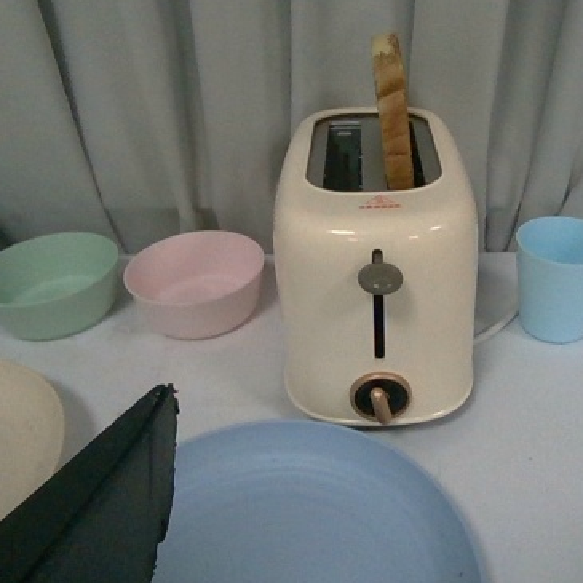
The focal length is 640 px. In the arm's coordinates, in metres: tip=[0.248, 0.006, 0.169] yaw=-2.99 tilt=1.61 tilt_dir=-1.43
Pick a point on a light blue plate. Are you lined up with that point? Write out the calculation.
Light blue plate: pixel (302, 521)
Where the gripper would land if lowered straight down: below the image
Offset right in the image: about -0.048 m
Offset up in the image: about 0.178 m
Image right, in the arm's axes = (cos(yaw), sin(yaw)) = (cos(-2.99), sin(-2.99)) = (-0.989, -0.151)
Image up, in the arm's axes = (-sin(yaw), cos(yaw)) = (0.151, -0.989)
Move = offset right * image right + offset up * image up = -0.048 * (-0.989, -0.151) + 0.178 * (0.151, -0.989) = (0.074, -0.169) m
Target = tip + move = (0.248, 0.006) + (0.074, -0.169) = (0.322, -0.163) m
Distance to move = sqrt(0.074^2 + (-0.169)^2) = 0.184 m
Lined up (within 0.02 m)? 0.184 >= 0.02, so no
